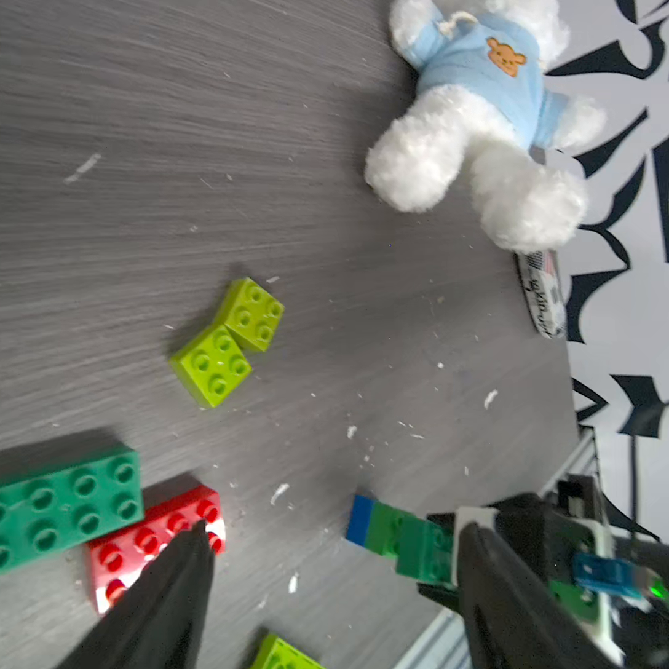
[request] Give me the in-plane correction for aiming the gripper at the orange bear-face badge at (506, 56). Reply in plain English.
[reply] Lining up the fingers on the orange bear-face badge at (506, 56) means moving them 159 millimetres to the right and 120 millimetres up.
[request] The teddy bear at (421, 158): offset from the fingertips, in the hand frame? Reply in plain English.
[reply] The arm brings its fingertips to the teddy bear at (421, 158) by translating the gripper 69 millimetres to the right, 52 millimetres up and 256 millimetres forward.
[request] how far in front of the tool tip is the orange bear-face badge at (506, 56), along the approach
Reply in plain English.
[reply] The gripper's remaining advance to be level with the orange bear-face badge at (506, 56) is 362 millimetres.
